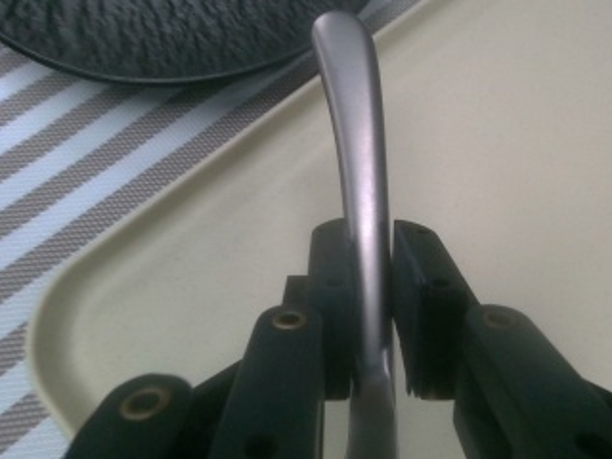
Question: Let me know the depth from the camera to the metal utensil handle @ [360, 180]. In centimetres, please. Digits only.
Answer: 9.6

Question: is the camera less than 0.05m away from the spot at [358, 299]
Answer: No

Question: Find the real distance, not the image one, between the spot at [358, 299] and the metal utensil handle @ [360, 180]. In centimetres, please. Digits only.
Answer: 2.7

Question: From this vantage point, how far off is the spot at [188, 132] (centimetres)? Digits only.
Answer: 18.4

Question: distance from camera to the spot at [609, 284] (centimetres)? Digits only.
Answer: 16.7

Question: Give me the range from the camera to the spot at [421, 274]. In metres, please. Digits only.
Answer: 0.079

